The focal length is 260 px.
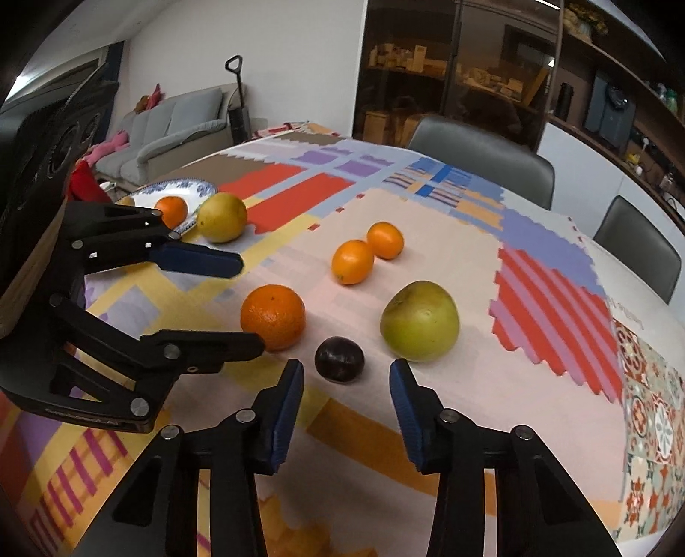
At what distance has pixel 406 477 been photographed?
0.367 feet

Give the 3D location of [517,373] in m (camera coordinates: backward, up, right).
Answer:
(-0.159, -0.057, 0.126)

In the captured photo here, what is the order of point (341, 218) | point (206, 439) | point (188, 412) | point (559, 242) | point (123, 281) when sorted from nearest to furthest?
point (206, 439) → point (188, 412) → point (123, 281) → point (341, 218) → point (559, 242)

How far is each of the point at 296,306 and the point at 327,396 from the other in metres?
0.054

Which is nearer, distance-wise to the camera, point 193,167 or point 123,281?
point 123,281

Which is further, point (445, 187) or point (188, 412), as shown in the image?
point (445, 187)

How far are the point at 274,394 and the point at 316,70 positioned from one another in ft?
6.032

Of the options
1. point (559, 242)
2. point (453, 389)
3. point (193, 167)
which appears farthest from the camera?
point (193, 167)

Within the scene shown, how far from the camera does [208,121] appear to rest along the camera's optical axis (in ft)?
5.089

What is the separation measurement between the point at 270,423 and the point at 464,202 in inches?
15.41

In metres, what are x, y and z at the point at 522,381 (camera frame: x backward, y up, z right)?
(-0.154, -0.063, 0.128)

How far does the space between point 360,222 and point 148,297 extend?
220 mm

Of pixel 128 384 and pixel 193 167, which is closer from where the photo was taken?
pixel 128 384

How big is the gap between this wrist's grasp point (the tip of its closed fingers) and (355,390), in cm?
2.5

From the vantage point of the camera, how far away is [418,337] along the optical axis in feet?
0.448

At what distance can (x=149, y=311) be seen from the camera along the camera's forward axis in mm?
166

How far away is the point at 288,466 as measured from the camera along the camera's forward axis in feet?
0.367

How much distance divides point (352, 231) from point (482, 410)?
0.653 ft

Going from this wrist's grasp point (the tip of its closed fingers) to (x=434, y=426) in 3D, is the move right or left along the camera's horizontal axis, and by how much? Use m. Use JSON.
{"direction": "right", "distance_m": 0.027}

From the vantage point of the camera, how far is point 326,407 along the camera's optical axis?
13.8 centimetres

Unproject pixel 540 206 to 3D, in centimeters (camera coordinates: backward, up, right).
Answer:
(-45.5, 20.1, 43.8)

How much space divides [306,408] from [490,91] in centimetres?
124.0

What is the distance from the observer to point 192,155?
58.15 inches

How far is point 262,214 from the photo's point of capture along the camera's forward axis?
0.270 metres

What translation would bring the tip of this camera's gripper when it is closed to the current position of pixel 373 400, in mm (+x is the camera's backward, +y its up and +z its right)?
(-13, -24, 14)

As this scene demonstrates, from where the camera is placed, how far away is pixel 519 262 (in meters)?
0.260

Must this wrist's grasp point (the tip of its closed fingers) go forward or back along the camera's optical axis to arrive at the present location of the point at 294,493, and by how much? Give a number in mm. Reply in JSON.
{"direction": "back", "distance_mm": 27}
